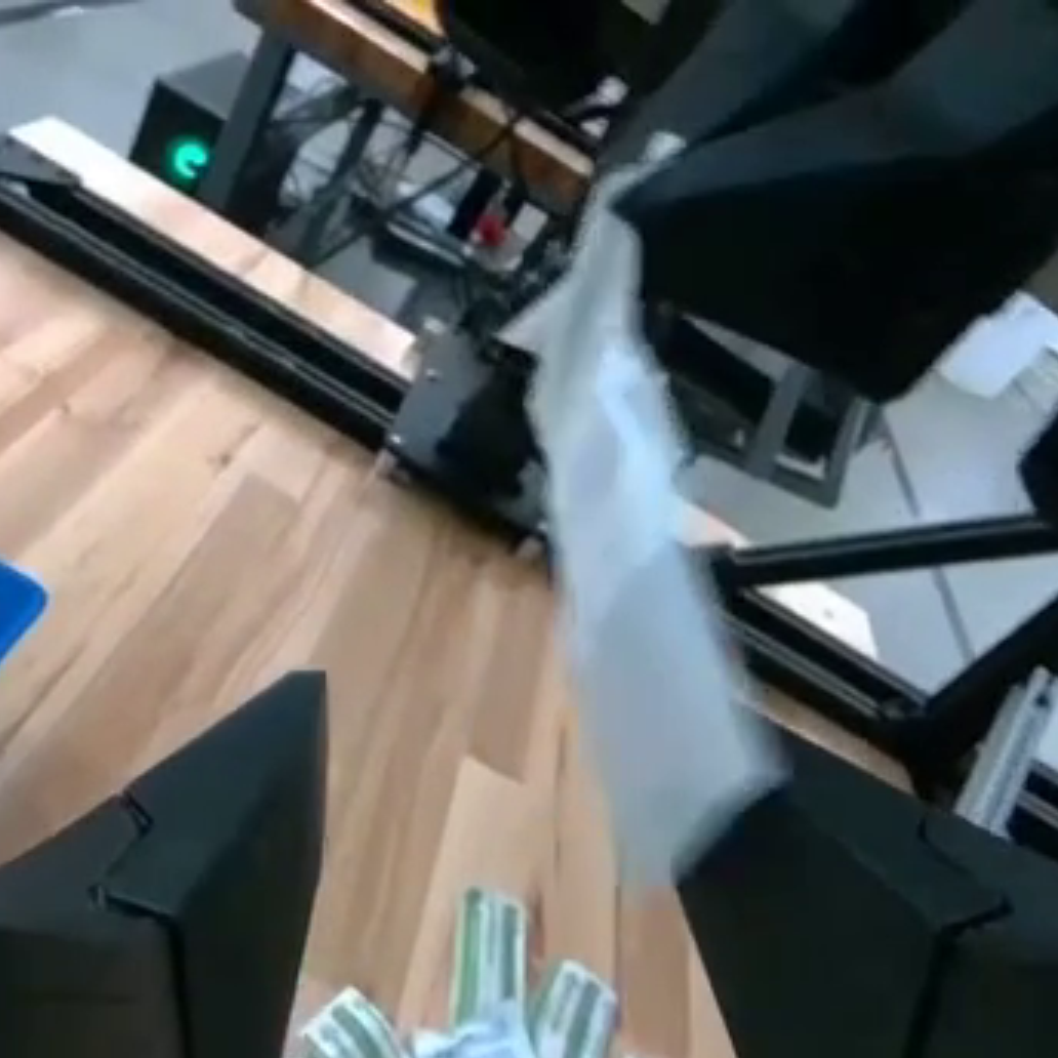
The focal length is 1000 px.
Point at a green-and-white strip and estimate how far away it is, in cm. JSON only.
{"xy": [493, 939], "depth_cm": 40.7}
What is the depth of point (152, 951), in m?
0.055
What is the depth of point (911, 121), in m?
0.134
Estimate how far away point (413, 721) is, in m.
0.483
